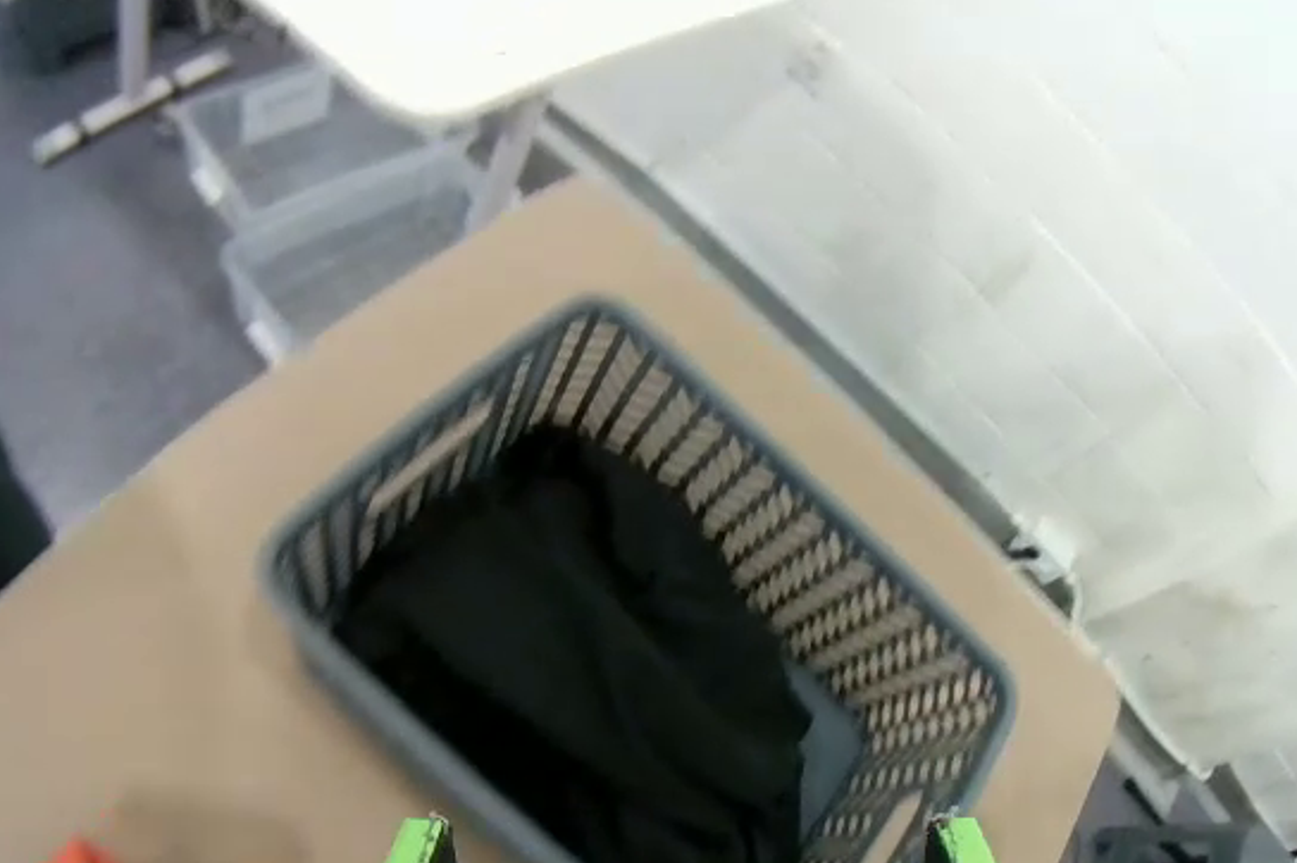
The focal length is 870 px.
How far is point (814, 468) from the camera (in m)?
0.58
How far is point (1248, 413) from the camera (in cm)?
126.2
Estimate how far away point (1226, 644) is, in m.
1.52
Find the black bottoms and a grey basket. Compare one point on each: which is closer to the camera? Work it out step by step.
Black bottoms: pixel (590, 671), depth ≈ 35.2 cm
Grey basket: pixel (897, 671), depth ≈ 46.3 cm
Depths: 35.2 < 46.3
Answer: black bottoms
